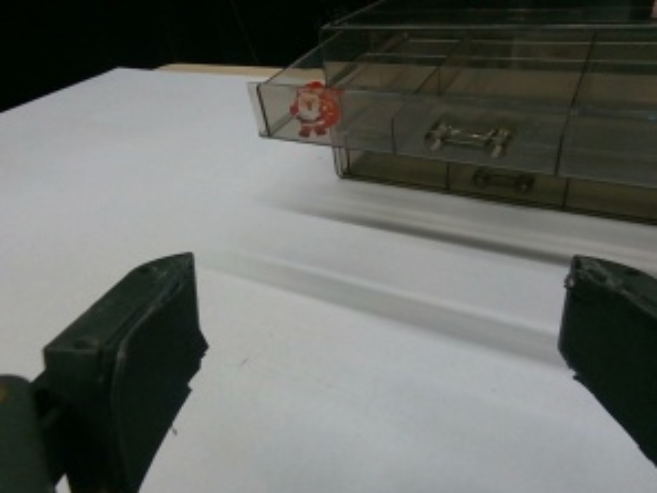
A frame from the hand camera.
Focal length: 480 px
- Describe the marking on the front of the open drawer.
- It is a red and white Santa Claus figure near the left end of the drawer front.
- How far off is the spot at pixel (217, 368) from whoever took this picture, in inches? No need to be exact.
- About 9 inches.
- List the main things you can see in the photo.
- A clear plastic drawer unit with a Santa sticker, a white surface and two dark gripper fingers are in view.
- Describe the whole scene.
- Two dark gripper fingers reach in from the lower left and right over a white surface. Beyond them, at the upper right, is a see-through smoky plastic drawer unit with its upper drawer pulled out and a red Santa sticker on the front. The background behind the surface is very dark.
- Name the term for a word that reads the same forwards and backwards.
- A word that reads the same in both directions is called a palindrome.
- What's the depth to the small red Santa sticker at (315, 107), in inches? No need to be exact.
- About 9 inches.
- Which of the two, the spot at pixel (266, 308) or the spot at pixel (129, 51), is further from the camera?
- The spot at pixel (129, 51).
